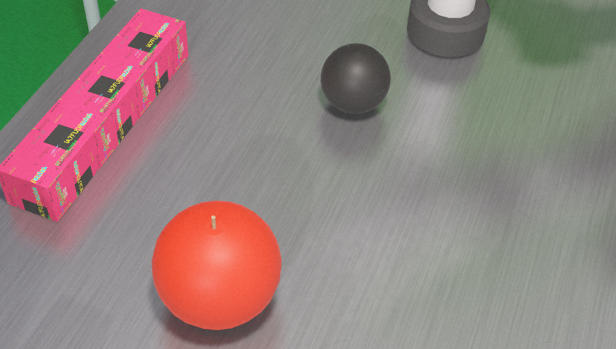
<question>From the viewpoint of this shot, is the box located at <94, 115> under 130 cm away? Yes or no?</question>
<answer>yes</answer>
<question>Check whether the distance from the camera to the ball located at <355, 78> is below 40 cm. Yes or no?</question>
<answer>no</answer>
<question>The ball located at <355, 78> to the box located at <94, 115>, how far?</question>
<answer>20.1 cm</answer>
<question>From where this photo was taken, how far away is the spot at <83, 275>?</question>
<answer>60.6 cm</answer>
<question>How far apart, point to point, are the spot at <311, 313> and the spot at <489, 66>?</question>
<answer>30.1 cm</answer>
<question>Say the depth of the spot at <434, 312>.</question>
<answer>59.5 cm</answer>
